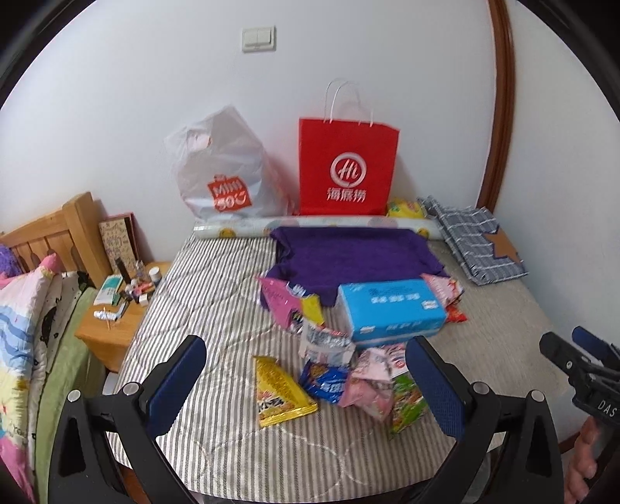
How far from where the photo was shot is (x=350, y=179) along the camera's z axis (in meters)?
0.55

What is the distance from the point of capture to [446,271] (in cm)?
49.2

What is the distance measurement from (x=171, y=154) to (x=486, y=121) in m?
0.97

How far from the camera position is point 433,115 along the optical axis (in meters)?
0.54

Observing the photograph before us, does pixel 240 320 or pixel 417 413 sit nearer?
pixel 417 413

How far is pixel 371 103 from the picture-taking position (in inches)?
20.79

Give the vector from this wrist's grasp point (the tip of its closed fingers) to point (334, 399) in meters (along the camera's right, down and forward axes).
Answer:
(0.034, 0.125, 0.129)

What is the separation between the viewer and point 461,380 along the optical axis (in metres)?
0.07

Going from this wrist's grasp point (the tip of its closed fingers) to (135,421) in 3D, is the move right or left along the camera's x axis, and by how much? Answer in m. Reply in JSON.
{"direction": "left", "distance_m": 0.051}

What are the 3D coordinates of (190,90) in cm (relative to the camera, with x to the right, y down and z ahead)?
(-32.2, -49.3, 46.1)

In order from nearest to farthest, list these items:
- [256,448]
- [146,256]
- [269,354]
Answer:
[256,448] → [269,354] → [146,256]

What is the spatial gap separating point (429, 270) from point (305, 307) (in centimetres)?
31.1

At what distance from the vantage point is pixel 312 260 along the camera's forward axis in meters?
0.49

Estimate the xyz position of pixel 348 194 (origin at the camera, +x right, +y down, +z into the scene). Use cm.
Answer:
(10.4, -18.6, 57.1)

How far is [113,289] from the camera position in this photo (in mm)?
623

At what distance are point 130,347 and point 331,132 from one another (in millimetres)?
585

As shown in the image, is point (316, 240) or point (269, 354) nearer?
point (269, 354)

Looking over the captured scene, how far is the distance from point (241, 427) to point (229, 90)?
28.49 inches

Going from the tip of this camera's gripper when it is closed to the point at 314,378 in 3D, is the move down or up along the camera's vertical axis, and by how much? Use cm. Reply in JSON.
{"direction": "down", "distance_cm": 10.3}

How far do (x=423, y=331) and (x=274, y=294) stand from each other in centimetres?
23.0

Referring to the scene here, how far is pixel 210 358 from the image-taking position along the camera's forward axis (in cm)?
30.8

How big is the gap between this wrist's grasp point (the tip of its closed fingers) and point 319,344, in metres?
0.17

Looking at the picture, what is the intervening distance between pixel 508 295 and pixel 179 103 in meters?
1.00

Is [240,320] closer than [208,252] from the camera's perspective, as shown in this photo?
Yes

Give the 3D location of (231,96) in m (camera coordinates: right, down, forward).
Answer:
(-0.201, -0.463, 0.493)

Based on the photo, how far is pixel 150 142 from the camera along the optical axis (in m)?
0.53

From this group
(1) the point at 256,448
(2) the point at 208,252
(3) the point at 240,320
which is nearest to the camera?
(1) the point at 256,448
